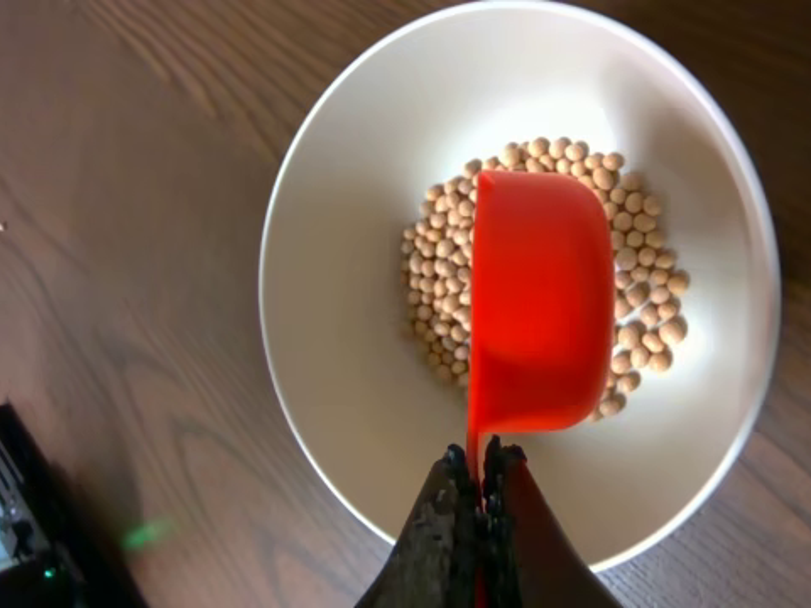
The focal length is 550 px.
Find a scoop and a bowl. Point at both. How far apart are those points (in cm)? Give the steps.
Scoop: at (541, 245), depth ≈ 9.8 cm
Bowl: at (499, 73), depth ≈ 18.1 cm
Gap in the image plane ≈ 6.5 cm
Depth gap = 18.1 - 9.8 = 8.3 cm
Straight-line distance = √(gap in the image plane² + depth gap²) = √(6.5² + 8.3²) = 10.5 cm
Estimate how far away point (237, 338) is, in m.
0.364
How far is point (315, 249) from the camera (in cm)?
21.1
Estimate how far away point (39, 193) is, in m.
0.490
